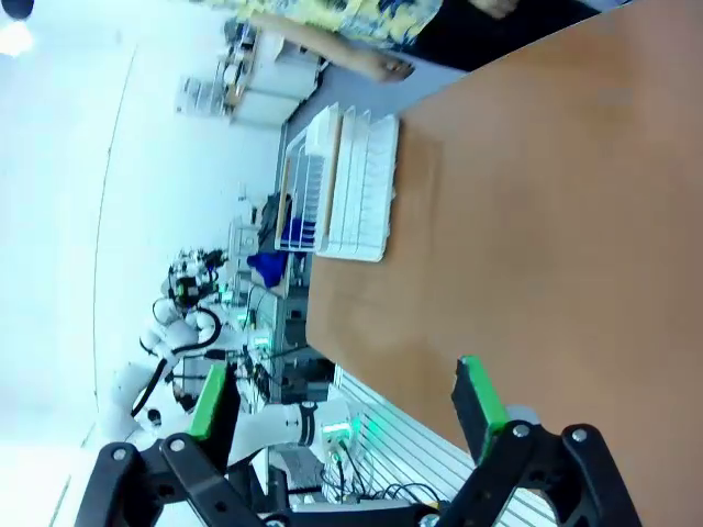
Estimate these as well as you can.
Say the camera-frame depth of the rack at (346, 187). approximately 35.9 in
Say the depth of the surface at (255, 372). approximately 92.6 in
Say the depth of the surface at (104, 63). approximately 176.5 in
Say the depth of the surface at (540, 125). approximately 18.2 in
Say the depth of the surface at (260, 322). approximately 95.6 in
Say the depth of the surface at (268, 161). approximately 223.6 in
